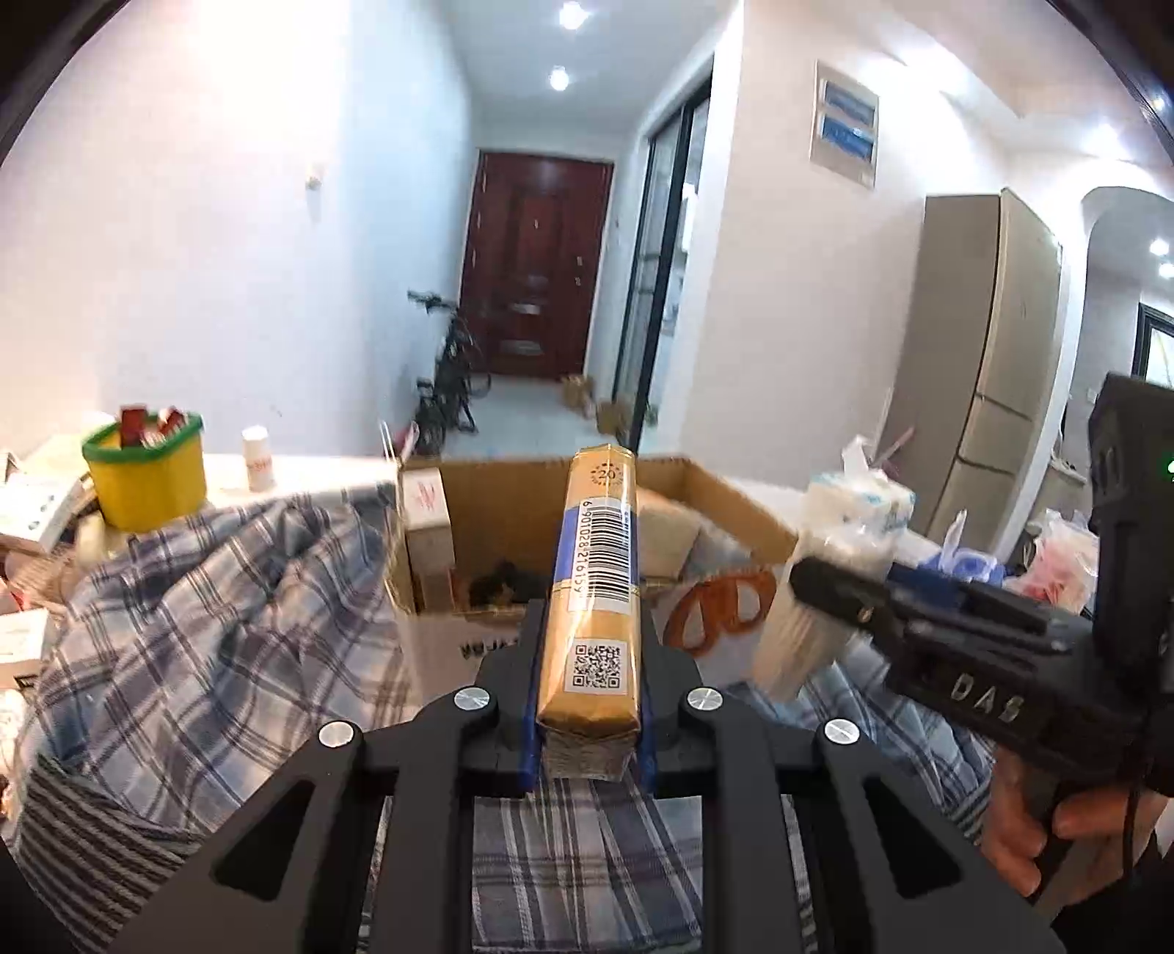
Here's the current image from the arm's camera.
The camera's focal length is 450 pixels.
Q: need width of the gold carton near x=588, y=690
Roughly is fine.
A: Maybe 2 cm.
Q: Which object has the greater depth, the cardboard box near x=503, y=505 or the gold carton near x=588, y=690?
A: The more distant is the cardboard box.
